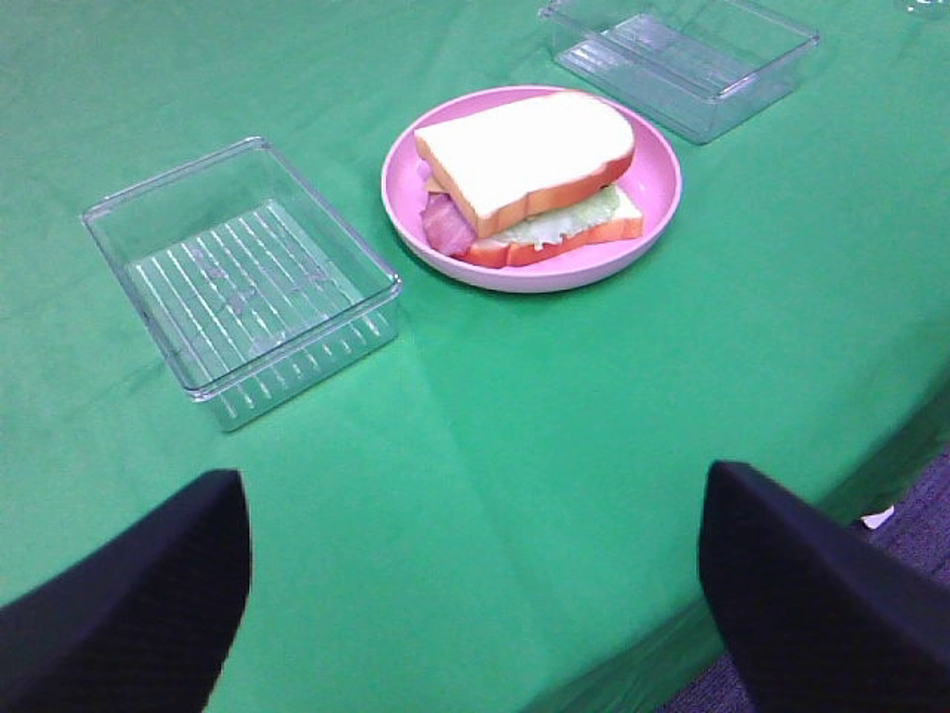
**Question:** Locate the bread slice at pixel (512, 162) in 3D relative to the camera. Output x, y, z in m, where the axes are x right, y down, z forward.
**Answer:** (0.027, -0.106, 0.482)

